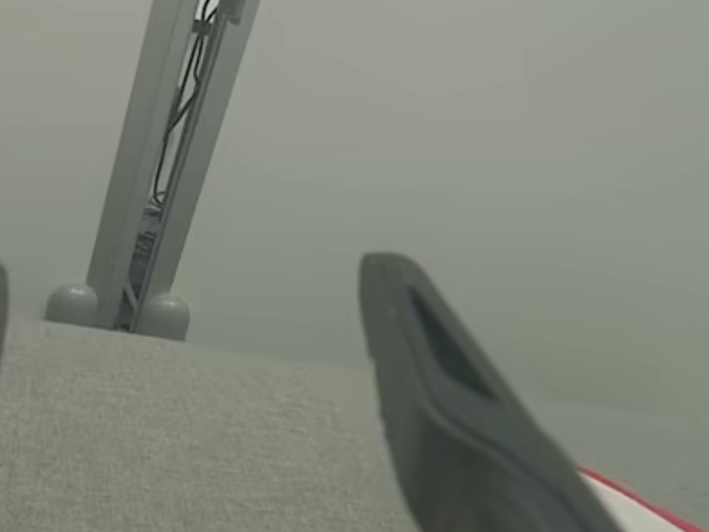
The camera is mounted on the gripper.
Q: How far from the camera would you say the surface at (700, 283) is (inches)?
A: 32.9 in, roughly.
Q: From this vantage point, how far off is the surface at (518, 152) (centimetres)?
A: It's about 73.1 cm away.
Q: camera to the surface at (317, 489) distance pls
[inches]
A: 13.5 in.
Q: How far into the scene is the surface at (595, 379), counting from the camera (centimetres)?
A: 86.1 cm from the camera.
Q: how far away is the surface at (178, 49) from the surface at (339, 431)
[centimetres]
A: They're about 34.2 cm apart.
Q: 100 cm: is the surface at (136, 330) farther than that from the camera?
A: no
